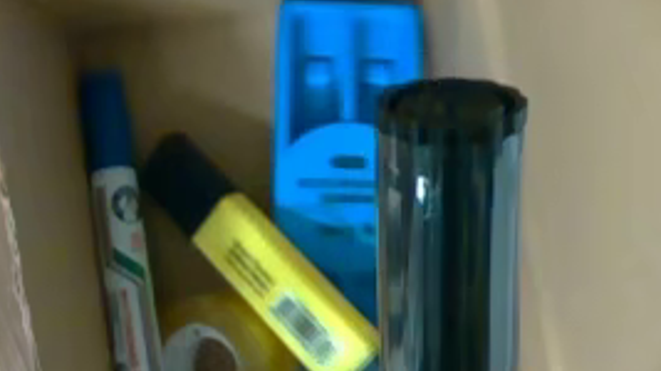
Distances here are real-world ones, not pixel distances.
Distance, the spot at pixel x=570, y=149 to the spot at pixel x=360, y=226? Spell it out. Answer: eighty-seven millimetres
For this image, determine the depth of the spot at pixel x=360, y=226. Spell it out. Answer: two hundred ninety-one millimetres
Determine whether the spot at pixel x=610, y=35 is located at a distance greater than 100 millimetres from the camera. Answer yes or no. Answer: yes
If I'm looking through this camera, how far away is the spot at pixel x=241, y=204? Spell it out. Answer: two hundred eighty-four millimetres
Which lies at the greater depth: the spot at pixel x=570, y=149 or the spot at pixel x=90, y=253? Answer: the spot at pixel x=90, y=253
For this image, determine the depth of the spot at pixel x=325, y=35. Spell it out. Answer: three hundred two millimetres
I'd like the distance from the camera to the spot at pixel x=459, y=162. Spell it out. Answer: seventy-two millimetres
